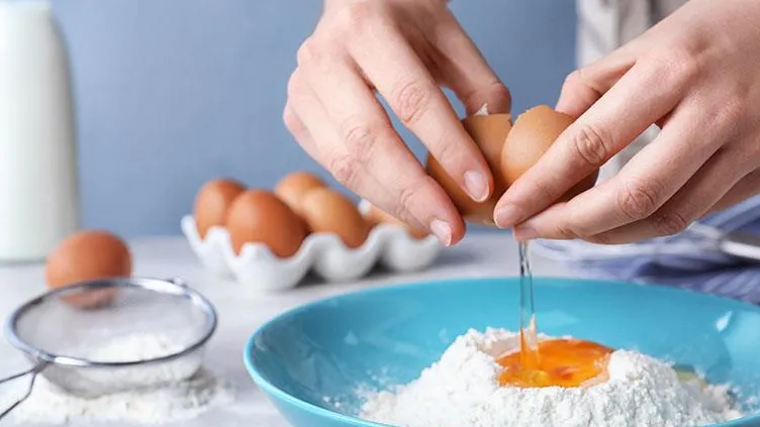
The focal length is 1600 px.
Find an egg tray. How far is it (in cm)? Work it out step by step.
Location: (311, 255)
Edges: (198, 257), (439, 253)
Apparent size = √((439 − 198)² + (257 − 253)²) = 241 px
True size ≈ 14.8 cm
Depth = focal length × true size ÷ apparent size = 1600 × 14.8 ÷ 241 = 98.3 cm
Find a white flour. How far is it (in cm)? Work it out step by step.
Location: (545, 407)
Edges: (366, 395), (739, 413)
Apparent size = √((739 − 366)² + (413 − 395)²) = 373 px
True size ≈ 15.4 cm
Depth = focal length × true size ÷ apparent size = 1600 × 15.4 ÷ 373 = 66.1 cm
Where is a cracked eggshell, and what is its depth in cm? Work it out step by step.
Location: (491, 152)
Edges: (464, 218), (490, 114)
Apparent size = √((490 − 464)² + (218 − 114)²) = 107 px
True size ≈ 4.7 cm
Depth = focal length × true size ÷ apparent size = 1600 × 4.7 ÷ 107 = 70.3 cm
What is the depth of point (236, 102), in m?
1.305
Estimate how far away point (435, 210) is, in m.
0.683
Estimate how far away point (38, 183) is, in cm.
106.7
